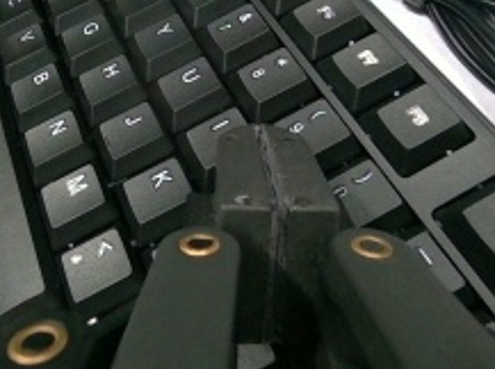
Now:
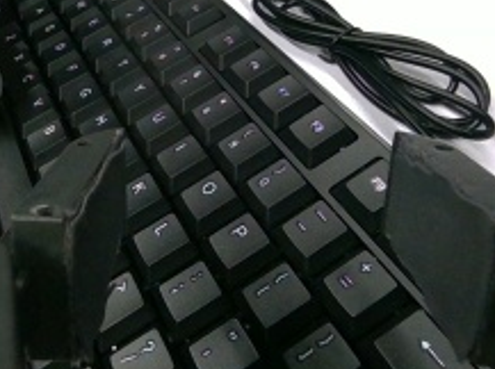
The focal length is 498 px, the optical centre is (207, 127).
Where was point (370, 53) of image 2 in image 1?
[480, 6]
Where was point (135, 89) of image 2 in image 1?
[159, 32]
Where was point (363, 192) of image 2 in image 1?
[489, 229]
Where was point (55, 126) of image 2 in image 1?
[49, 73]
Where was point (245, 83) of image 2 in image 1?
[312, 38]
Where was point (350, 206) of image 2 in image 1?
[467, 246]
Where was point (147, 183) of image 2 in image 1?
[172, 173]
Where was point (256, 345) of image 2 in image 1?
out of view
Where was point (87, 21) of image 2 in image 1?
out of view
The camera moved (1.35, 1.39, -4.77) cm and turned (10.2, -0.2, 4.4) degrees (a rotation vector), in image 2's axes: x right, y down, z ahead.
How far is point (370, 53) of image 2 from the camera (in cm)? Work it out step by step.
Match in image 1: (480, 6)
Lens distortion: small
Without the rotation = (480, 6) rotated by (-10.2, 0.2, -4.4) degrees = (468, 77)
Disparity in x = 468 - 370 = 98 px
Pixels from centre = 468 - 207 = 261 px
Depth = (focal length * move right - pixels from centre * move ahead) / disparity = (498 * 1.35 - 261 * (-4.77)) / 98 = (672.3 - (-1244.97)) / 98 = 1917.27 / 98 = 19.6 cm
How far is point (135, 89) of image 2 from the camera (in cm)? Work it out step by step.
Match in image 1: (159, 32)
Lens distortion: small
Without the rotation = (159, 32) rotated by (-10.2, 0.2, -4.4) degrees = (158, 126)
Disparity in y = 126 - 89 = 37 px
Pixels from centre = 126 - 127 = -1 px
Depth = (focal length * move down - pixels from centre * move ahead) / disparity = (498 * 1.39 - (-1) * (-4.77)) / 37 = (692.22 - 4.77) / 37 = 687.45 / 37 = 18.6 cm
